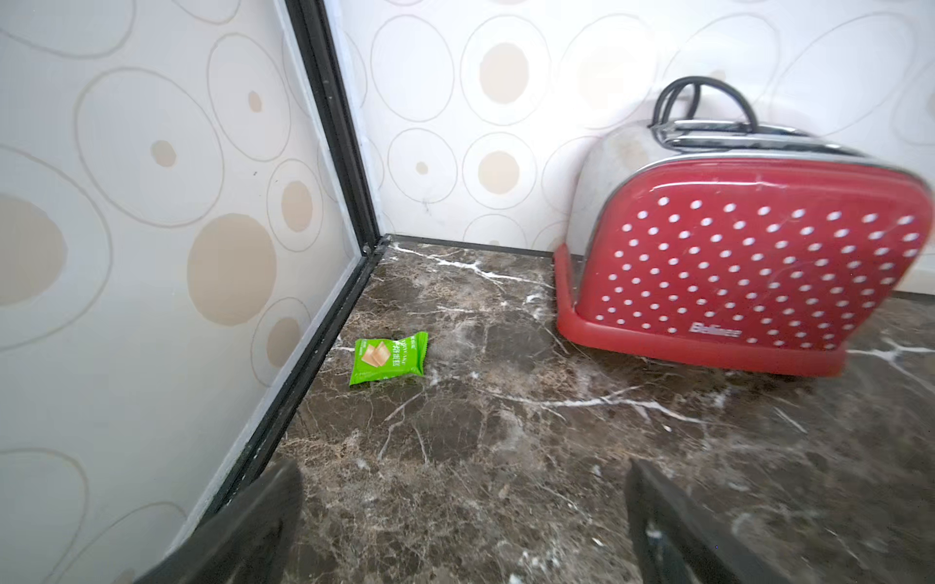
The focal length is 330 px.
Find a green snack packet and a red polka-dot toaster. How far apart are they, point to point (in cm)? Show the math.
Green snack packet: pixel (384, 357), depth ≈ 35.2 cm
Red polka-dot toaster: pixel (745, 236), depth ≈ 26.1 cm
Gap across the image ≈ 32.9 cm
Depth gap = 35.2 - 26.1 = 9.1 cm
Distance = √(gap across the image² + depth gap²) = √(32.9² + 9.1²) = 34.1 cm
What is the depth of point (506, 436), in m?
0.307
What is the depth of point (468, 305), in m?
0.418
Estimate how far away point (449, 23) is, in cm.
35.4
